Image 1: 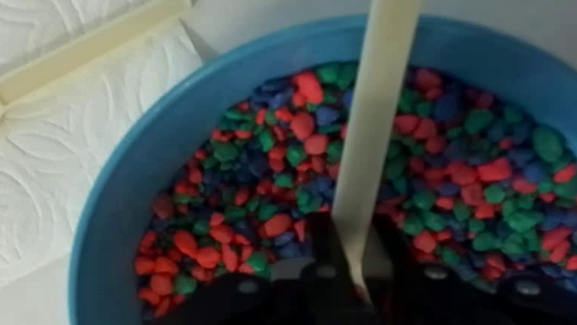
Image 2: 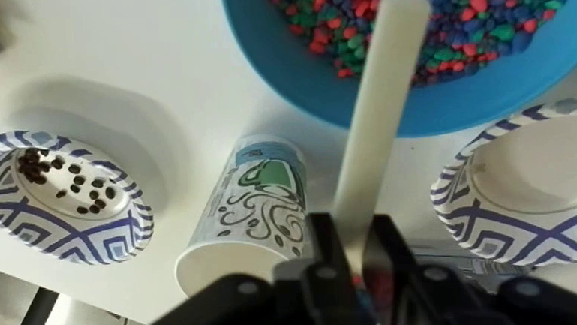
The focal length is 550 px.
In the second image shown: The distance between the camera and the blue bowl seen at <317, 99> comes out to 31 cm.
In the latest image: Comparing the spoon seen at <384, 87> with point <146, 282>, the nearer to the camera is the spoon seen at <384, 87>.
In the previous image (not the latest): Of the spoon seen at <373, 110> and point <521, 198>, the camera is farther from point <521, 198>.
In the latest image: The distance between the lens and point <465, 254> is 45 cm.
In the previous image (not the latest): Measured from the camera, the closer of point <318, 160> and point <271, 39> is point <271, 39>.
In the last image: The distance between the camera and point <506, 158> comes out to 39 cm.
